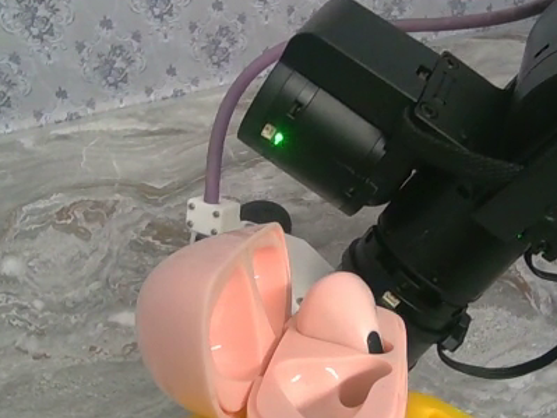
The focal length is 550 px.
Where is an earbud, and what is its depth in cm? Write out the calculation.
Position in the image: (337, 315)
Edges: (304, 298), (377, 318)
Span in the image = √((377 − 304)² + (318 − 298)²) = 76 px
Physical span ≈ 1.2 cm
Depth = focal length × physical span / span in the image = 550 × 1.2 / 76 = 8.7 cm
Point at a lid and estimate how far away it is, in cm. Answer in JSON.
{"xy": [215, 302], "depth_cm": 7.1}
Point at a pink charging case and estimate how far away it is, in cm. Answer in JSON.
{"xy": [317, 375], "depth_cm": 7.6}
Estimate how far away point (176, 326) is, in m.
0.070
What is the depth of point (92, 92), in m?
0.557
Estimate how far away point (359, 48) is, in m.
0.189
